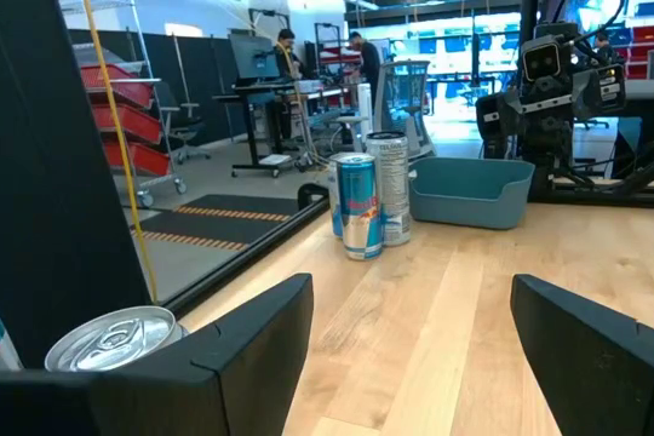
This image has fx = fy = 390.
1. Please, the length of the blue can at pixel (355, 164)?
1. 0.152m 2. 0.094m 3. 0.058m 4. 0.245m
1
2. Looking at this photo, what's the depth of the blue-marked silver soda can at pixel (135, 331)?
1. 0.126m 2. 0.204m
2
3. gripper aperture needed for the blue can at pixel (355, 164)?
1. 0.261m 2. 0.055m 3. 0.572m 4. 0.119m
2
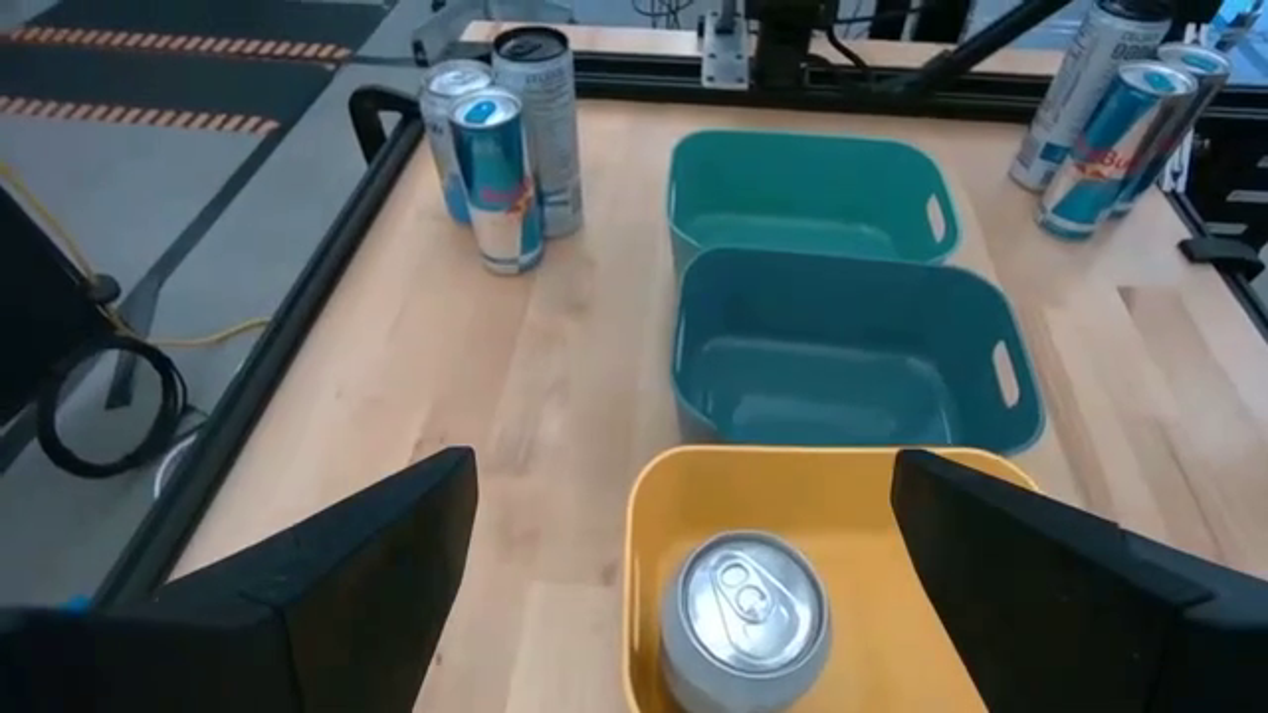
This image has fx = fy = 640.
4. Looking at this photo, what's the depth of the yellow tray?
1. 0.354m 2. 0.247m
1
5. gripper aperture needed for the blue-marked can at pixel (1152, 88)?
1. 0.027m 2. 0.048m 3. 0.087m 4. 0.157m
2
